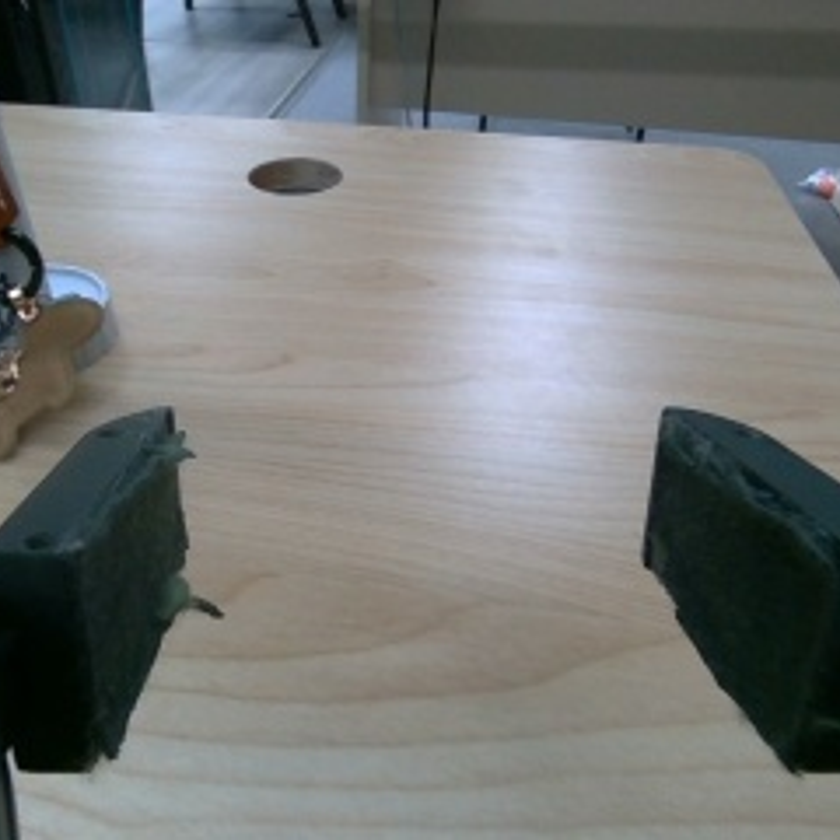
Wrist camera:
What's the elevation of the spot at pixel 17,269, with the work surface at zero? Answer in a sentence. Its height is 1.6 in.
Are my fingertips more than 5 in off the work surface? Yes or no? No
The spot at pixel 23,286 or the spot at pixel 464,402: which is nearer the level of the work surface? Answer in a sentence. It's the spot at pixel 464,402.
